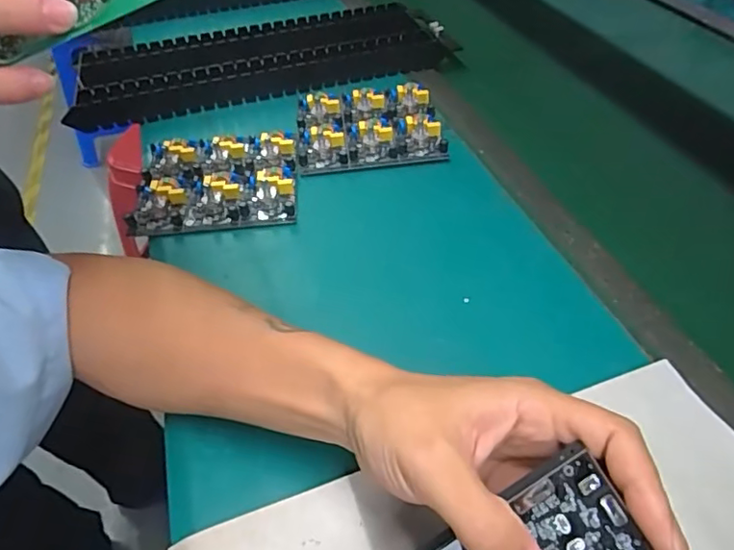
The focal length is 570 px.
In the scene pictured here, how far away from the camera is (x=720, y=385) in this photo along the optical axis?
352 millimetres

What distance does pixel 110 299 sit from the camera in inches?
13.52

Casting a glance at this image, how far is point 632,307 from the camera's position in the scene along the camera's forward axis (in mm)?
399

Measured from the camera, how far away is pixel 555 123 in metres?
0.62

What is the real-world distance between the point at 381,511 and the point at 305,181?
12.06 inches

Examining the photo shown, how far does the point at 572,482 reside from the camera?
8.85 inches

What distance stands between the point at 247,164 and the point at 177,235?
0.316 ft

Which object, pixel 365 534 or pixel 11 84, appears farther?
pixel 365 534

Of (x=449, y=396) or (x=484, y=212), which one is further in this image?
(x=484, y=212)

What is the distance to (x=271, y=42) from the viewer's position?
66.0cm

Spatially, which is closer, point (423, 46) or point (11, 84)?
point (11, 84)

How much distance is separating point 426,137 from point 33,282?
35.0cm

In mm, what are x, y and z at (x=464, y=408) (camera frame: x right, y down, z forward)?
(41, 56, 243)

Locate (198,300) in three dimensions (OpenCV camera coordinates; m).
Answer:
(-0.099, 0.015, 0.335)

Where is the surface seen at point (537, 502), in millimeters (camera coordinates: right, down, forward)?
(69, 91, 232)

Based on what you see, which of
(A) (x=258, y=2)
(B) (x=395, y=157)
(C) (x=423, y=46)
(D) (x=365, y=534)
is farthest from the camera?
(A) (x=258, y=2)

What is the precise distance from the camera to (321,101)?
58.1 centimetres

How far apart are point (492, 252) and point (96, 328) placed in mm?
295

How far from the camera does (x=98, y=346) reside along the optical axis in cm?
33.8

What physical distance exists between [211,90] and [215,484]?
1.404 feet

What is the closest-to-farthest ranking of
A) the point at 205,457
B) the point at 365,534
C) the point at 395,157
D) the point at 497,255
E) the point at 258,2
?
1. the point at 365,534
2. the point at 205,457
3. the point at 497,255
4. the point at 395,157
5. the point at 258,2

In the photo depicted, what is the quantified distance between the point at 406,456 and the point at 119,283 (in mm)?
215

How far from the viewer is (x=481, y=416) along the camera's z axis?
24.0 centimetres
